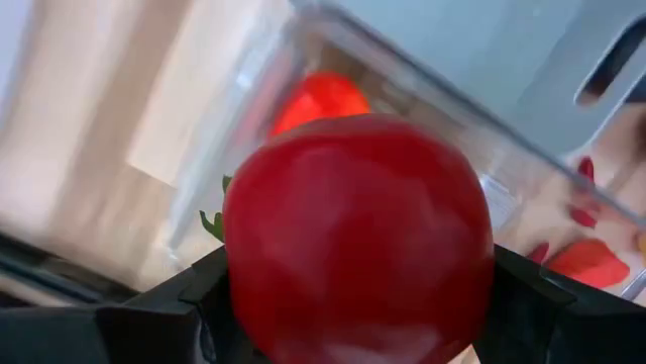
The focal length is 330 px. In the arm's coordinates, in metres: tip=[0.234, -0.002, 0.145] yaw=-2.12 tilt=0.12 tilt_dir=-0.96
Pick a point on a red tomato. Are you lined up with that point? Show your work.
Red tomato: at (357, 229)
Spot straight below the gripper: (356, 242)
Error right in the picture ≈ -0.006 m
Error up in the picture ≈ 0.021 m
Picture right, in the arm's axes = (cos(yaw), sin(yaw)) = (cos(-2.12), sin(-2.12)) = (-0.522, -0.853)
Picture up, in the arm's axes = (-sin(yaw), cos(yaw)) = (0.853, -0.522)
Move = error right * picture right + error up * picture up = -0.006 * (-0.522, -0.853) + 0.021 * (0.853, -0.522) = (0.021, -0.006) m
Target = tip + move = (0.234, -0.002) + (0.021, -0.006) = (0.255, -0.008) m
Length of the move = sqrt(0.021^2 + (-0.006)^2) = 0.022 m
Lined up (within 0.02 m)? 0.022 >= 0.02, so no
